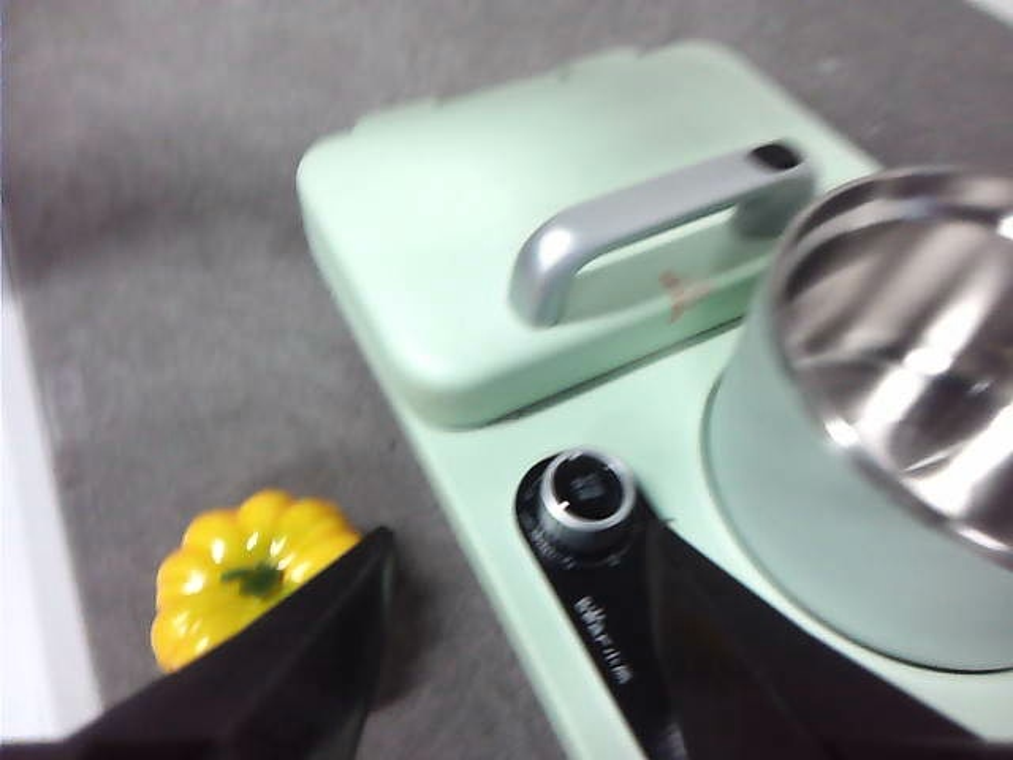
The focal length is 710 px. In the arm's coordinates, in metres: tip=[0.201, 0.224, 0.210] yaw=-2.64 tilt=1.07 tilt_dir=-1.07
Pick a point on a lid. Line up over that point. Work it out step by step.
Lid: at (440, 205)
Where the gripper would land: below the image
Offset right in the image ≈ -0.036 m
Offset up in the image ≈ 0.205 m
Image right, in the arm's axes = (cos(yaw), sin(yaw)) = (cos(-2.64), sin(-2.64)) = (-0.877, -0.481)
Image up, in the arm's axes = (-sin(yaw), cos(yaw)) = (0.481, -0.877)
Move = offset right × image right + offset up × image up = -0.036 × (-0.877, -0.481) + 0.205 × (0.481, -0.877) = (0.130, -0.162) m
Goal = tip + move = (0.201, 0.224) + (0.130, -0.162) = (0.331, 0.062) m
Length of the move = √(0.130² + (-0.162)²) = 0.208 m
Lined up before the move (within 0.02 m)? 0.208 ≥ 0.02, so no
